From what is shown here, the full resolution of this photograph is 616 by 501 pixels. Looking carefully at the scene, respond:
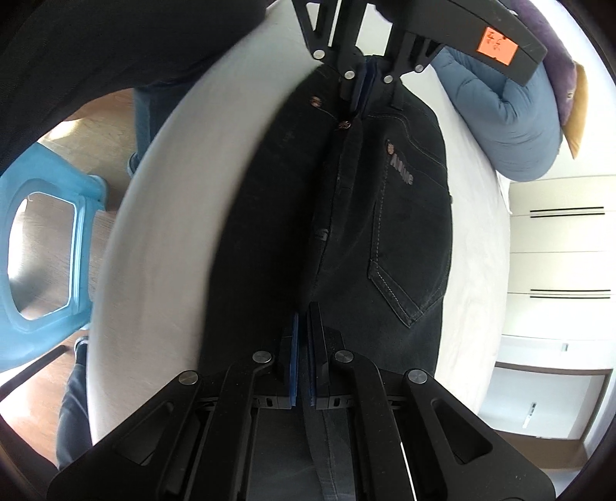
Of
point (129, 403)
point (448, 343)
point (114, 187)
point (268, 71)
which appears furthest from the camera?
point (114, 187)

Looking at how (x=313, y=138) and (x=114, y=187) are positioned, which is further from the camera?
(x=114, y=187)

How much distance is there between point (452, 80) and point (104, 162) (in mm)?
1155

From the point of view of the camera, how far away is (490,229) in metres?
0.584

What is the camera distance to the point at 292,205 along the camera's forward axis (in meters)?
0.160

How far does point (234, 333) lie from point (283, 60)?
226 mm

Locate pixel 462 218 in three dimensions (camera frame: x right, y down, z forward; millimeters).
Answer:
(327, -67, 401)

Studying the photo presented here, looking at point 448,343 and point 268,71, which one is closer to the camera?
point 268,71

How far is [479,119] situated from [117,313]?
716 millimetres

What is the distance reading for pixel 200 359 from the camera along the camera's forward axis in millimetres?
129

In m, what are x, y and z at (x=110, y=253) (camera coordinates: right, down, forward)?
(-0.106, 0.001, 0.102)

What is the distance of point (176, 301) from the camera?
12.4cm

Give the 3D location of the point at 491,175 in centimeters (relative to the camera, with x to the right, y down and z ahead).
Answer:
(72.2, -29.0, 65.9)

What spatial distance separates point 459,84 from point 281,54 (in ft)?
1.697

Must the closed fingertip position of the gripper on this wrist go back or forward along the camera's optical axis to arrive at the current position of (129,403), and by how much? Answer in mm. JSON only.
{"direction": "back", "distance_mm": 31}

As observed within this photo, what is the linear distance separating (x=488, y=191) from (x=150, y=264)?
2.920 ft

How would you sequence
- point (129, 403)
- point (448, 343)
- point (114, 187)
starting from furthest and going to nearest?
1. point (114, 187)
2. point (448, 343)
3. point (129, 403)

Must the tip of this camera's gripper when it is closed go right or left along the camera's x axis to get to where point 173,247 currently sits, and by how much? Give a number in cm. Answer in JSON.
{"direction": "left", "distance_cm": 7.4}

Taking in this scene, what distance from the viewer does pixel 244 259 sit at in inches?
5.67

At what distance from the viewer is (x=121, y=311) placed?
104 mm

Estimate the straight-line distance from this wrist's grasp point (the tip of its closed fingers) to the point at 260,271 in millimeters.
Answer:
40

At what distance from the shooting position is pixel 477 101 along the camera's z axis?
0.367 m

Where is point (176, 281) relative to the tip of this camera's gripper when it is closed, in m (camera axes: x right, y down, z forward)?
(-0.073, -0.019, -0.005)

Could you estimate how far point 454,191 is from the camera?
1.248ft

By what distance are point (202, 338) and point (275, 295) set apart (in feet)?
0.177

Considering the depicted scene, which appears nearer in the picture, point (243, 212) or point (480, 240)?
point (243, 212)

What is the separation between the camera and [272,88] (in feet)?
0.523
